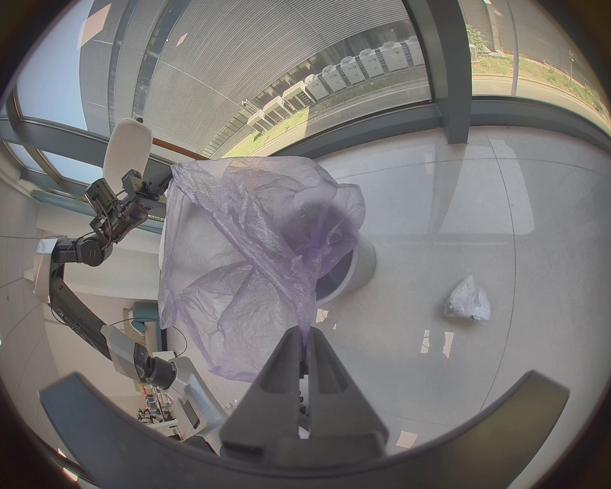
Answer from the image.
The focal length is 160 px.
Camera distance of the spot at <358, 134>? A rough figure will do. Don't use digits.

Fifty-one centimetres.

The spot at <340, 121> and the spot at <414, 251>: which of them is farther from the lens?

The spot at <340, 121>.

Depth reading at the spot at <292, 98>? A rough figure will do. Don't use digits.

Fifty-five centimetres.

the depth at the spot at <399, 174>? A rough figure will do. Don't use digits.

Forty-five centimetres.

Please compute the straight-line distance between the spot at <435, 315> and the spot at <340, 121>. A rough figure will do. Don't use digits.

Seventy-three centimetres.

